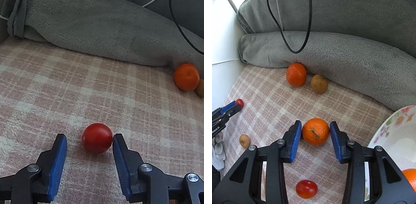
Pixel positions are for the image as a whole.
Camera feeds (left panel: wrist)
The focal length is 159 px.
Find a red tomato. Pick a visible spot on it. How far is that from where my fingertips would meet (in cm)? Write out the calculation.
Where the fingertips would meet: pixel (89, 138), depth ≈ 13.1 cm
Red tomato: pixel (97, 138), depth ≈ 11.7 cm
Forward = object depth - fingertip depth = 11.7 - 13.1 = -1.4 cm
Right of the fingertips ≈ 0.6 cm
Down from the fingertips ≈ -0.4 cm
Straight-line distance = √(forward² + right² + down²) = √((-1.4)² + 0.6² + (-0.4)²) = 1.6 cm
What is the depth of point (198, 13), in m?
0.189
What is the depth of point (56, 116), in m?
0.140
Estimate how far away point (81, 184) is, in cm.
10.7
